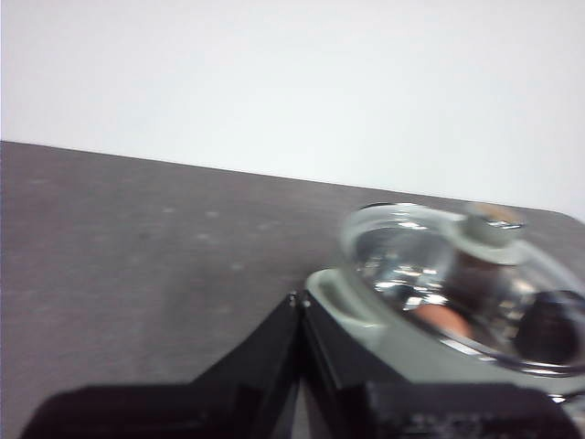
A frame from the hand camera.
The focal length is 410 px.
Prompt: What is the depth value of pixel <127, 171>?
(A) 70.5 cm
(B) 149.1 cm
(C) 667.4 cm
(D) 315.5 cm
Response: (A) 70.5 cm

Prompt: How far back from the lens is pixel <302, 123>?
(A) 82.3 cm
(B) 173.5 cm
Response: (A) 82.3 cm

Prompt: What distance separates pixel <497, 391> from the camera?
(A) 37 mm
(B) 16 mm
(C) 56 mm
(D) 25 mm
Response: (C) 56 mm

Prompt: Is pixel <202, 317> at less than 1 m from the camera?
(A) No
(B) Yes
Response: (B) Yes

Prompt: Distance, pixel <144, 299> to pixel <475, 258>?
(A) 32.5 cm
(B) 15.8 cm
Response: (A) 32.5 cm

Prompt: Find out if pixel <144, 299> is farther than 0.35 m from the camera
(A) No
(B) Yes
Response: (B) Yes

